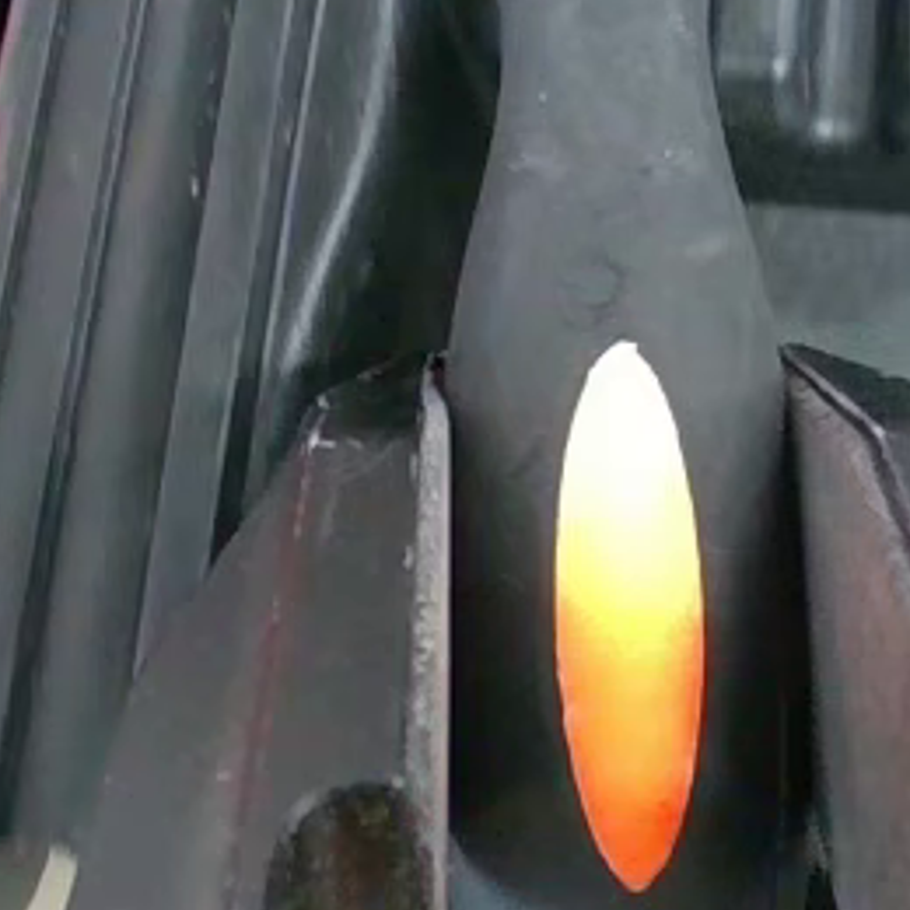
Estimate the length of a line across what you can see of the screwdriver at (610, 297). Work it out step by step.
True size ≈ 1.9 cm
Endpoints: (455, 300), (763, 296)
Size in the image = √((763 - 455)² + (300 - 296)²) = 308 px
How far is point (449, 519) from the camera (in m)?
0.081
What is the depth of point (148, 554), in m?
0.091
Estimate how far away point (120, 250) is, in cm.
9.4
